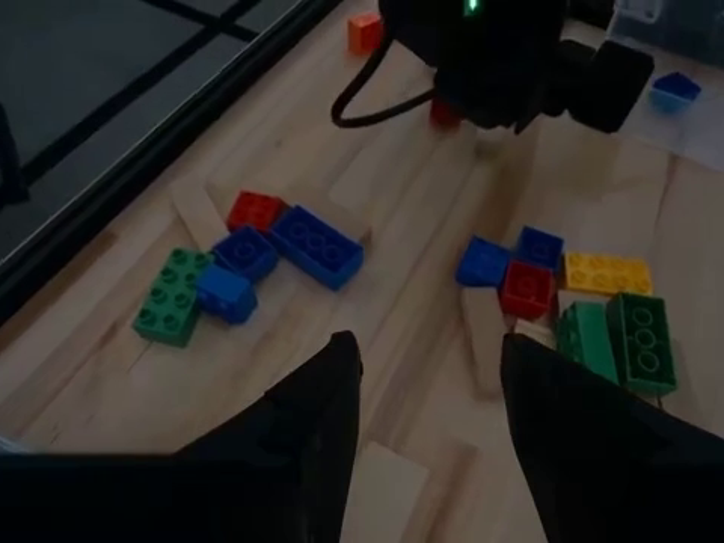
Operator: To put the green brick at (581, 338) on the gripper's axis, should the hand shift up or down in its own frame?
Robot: down
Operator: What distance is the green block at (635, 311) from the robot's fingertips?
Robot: 26.2 centimetres
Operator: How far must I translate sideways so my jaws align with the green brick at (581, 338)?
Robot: right by 10.6 centimetres
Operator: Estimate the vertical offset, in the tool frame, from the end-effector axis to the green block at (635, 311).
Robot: down by 7.7 centimetres
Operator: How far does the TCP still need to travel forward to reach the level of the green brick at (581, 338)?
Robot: 17.3 centimetres
